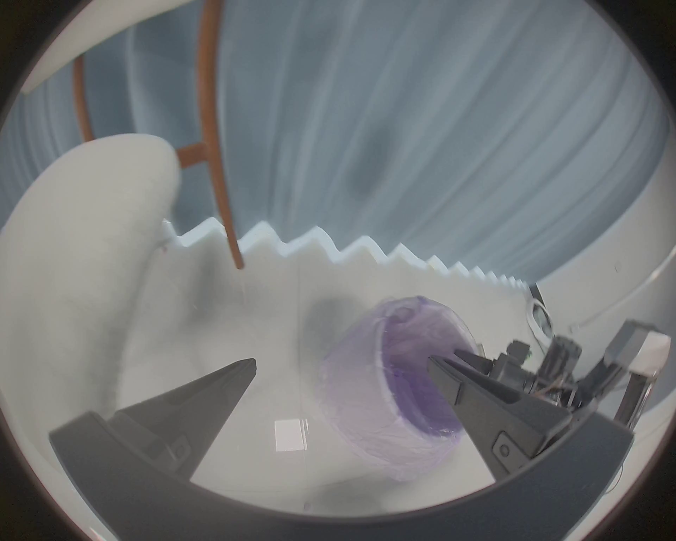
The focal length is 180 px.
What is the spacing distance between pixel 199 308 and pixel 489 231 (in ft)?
3.435

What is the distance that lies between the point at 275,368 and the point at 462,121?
77.6cm

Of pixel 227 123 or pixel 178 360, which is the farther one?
pixel 178 360

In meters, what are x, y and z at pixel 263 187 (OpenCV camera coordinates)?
(-0.204, -0.230, 0.450)

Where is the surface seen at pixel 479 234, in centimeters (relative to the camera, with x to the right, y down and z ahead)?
(57.7, -15.3, 62.2)

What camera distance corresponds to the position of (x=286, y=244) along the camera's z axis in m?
0.618

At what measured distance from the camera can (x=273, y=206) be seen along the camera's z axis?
0.477 m

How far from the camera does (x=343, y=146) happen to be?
0.387 m

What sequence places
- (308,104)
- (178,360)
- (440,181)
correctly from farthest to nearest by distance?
(440,181), (178,360), (308,104)

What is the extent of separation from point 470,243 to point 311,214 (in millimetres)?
663

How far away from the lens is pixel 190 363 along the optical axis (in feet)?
1.120

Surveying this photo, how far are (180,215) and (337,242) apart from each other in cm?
51.1

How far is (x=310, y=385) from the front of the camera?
42.0 centimetres

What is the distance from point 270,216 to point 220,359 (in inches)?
16.31

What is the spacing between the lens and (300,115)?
0.884 feet

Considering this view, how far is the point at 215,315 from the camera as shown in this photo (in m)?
0.425

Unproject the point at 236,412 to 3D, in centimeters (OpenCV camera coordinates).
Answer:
(-24.3, 33.7, 33.3)

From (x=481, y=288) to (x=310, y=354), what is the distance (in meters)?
1.028

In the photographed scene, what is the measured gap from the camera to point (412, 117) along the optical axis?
279mm

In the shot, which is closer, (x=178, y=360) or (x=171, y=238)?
(x=178, y=360)

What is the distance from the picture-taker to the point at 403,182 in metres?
0.484

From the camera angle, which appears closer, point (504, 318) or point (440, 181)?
point (440, 181)

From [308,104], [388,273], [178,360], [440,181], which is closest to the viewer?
[308,104]
